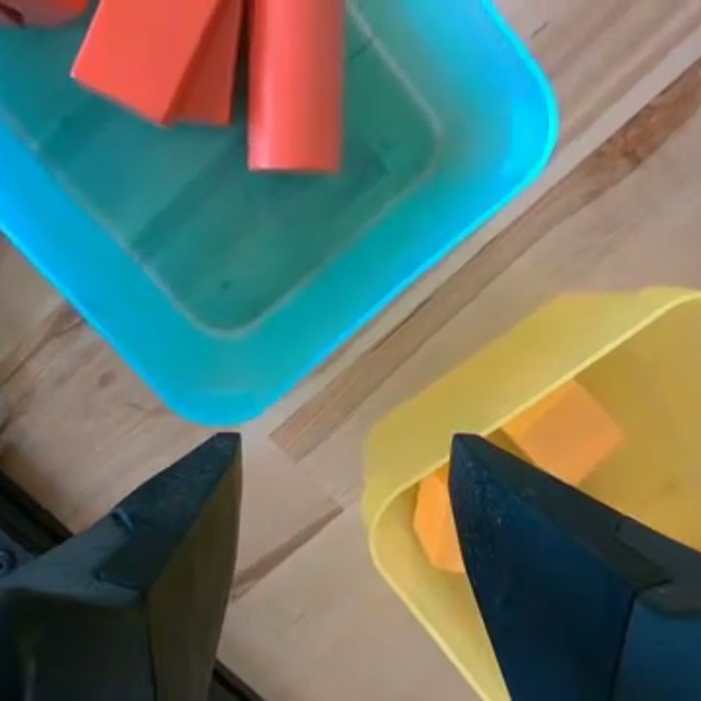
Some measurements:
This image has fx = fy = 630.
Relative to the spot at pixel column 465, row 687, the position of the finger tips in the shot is higher.
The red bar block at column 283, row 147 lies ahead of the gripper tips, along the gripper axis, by 4in.
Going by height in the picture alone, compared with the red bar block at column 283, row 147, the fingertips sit lower.
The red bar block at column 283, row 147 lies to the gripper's left.
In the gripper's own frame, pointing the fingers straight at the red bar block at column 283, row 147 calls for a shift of 1in to the left and 2in up.
